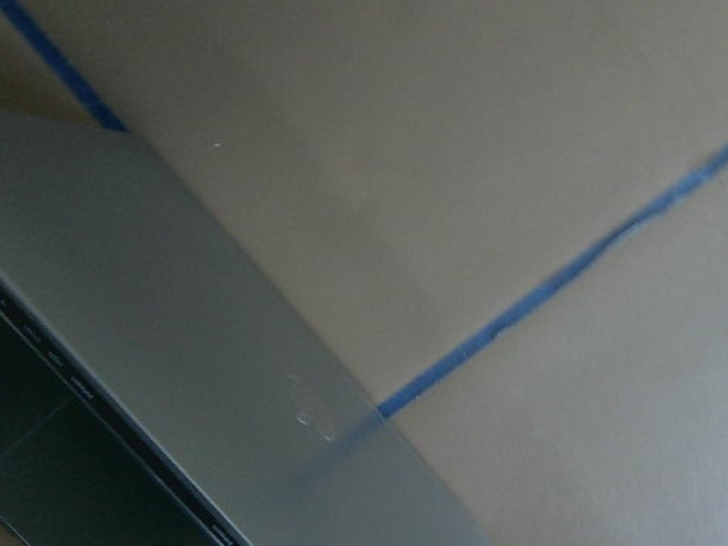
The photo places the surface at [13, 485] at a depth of 15.0 inches.
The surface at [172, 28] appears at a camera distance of 13.5 inches.
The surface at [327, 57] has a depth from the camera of 13.5 inches.
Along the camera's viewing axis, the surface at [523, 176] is 13.9 inches out.
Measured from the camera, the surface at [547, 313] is 14.4 inches away.
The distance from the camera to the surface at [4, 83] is 13.7 inches.
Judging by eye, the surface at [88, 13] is 13.5 inches from the camera.
